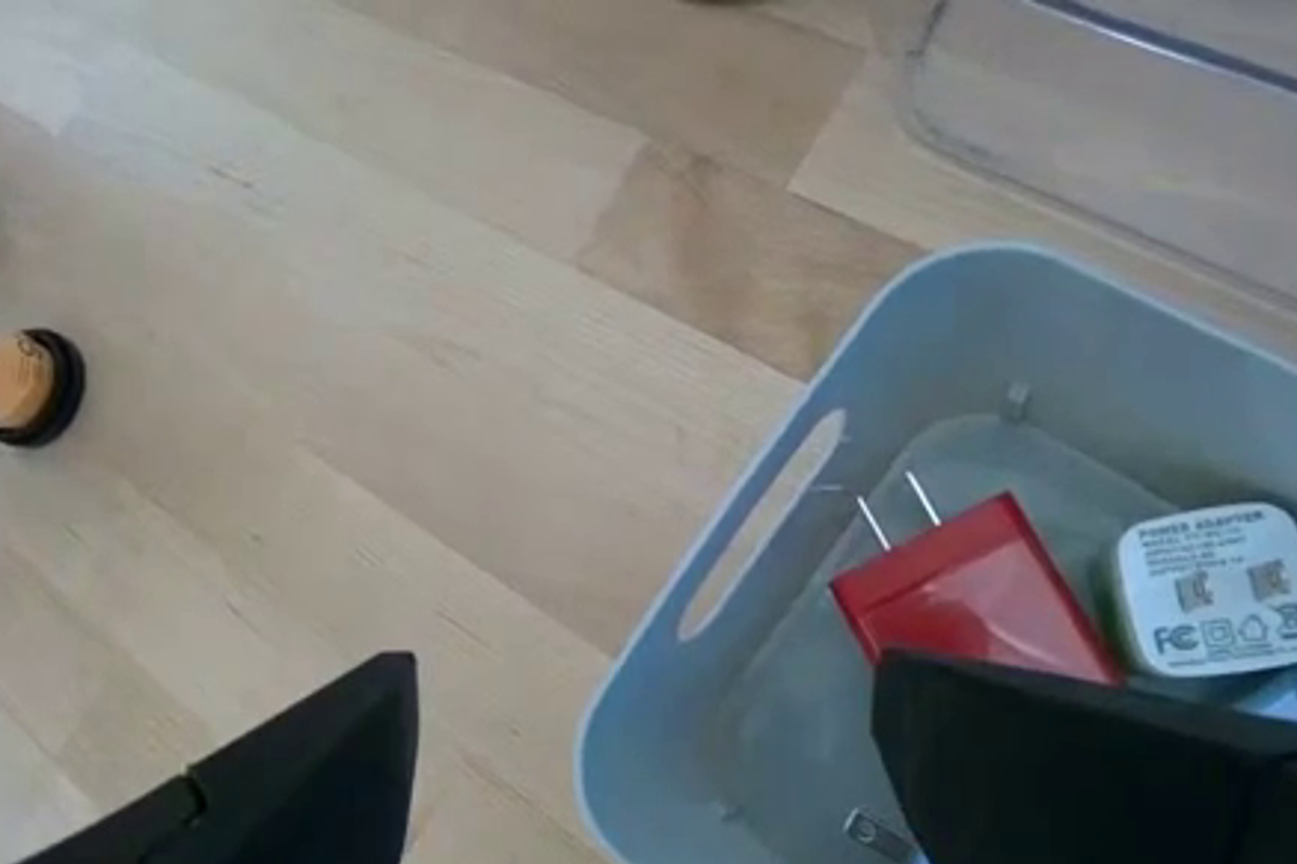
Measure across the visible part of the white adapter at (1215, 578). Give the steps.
Real size ≈ 3.3 cm
Edges: (1205, 508), (1231, 675)
Size in pixels = √((1231 − 1205)² + (675 − 508)²) = 169 px
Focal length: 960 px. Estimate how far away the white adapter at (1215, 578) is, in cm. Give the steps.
Distance = focal length × real size ÷ size in pixels = 960 × 3.3 ÷ 169 = 18.7 cm
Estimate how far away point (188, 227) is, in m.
0.356
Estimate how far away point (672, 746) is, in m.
0.225
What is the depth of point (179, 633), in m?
0.325
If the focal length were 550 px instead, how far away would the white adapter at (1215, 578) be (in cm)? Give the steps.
Distance = focal length × real size ÷ size in pixels = 550 × 3.3 ÷ 169 = 10.7 cm
